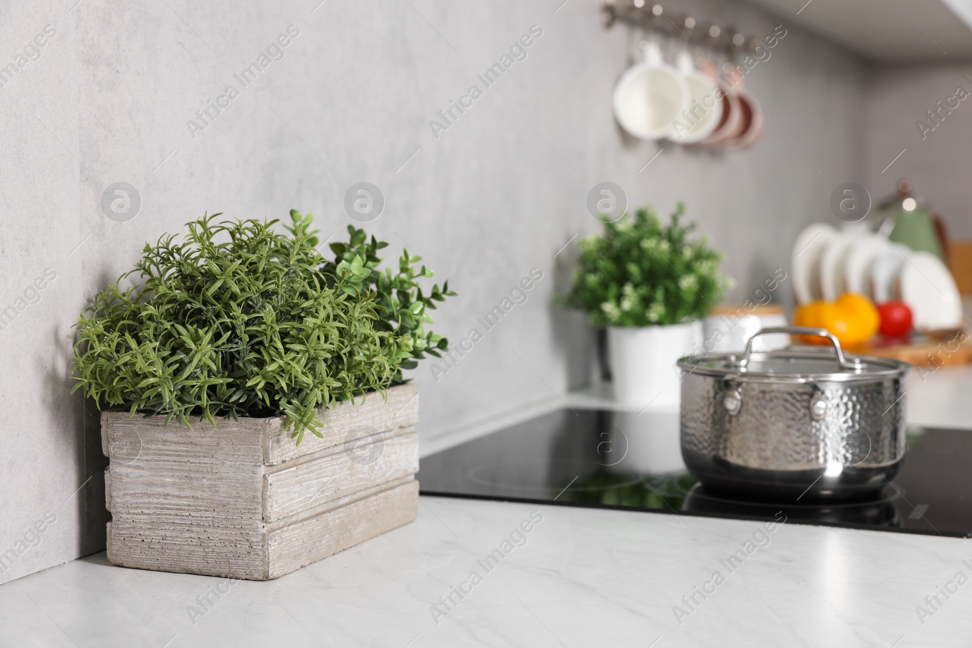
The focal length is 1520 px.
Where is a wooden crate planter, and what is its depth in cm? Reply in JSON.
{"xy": [259, 487], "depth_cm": 112.1}
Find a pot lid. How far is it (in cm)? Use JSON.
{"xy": [795, 361], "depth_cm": 141.5}
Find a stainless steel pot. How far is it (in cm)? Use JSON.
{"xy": [793, 422], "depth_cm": 125.3}
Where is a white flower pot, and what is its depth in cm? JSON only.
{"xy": [650, 361], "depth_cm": 179.4}
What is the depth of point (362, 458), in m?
1.208
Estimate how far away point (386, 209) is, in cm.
151.4
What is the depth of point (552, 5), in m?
1.815
